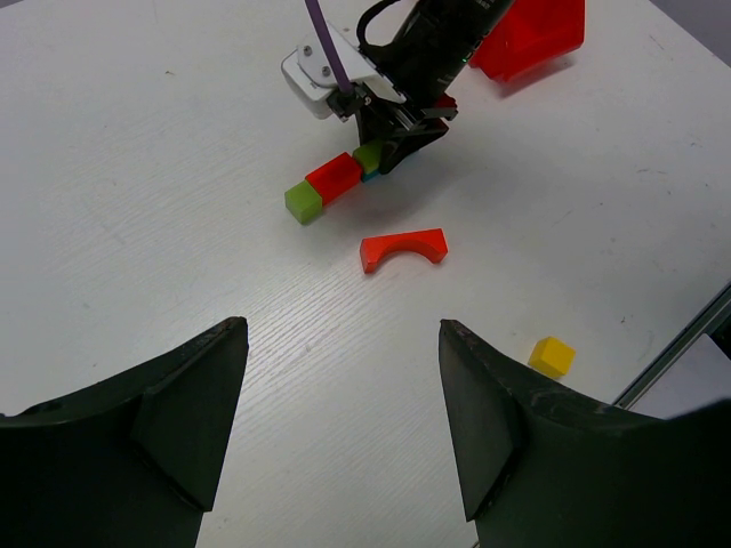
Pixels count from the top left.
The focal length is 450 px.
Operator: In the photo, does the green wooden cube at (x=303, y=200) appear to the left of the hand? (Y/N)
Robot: Y
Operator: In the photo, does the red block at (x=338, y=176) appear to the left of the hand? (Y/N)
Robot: Y
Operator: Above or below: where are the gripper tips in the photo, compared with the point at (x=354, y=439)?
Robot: above
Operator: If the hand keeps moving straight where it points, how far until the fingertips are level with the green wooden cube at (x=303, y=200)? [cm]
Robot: 23
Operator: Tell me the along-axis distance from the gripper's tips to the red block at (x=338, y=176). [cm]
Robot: 26
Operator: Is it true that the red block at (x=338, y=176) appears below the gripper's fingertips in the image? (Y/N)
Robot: N
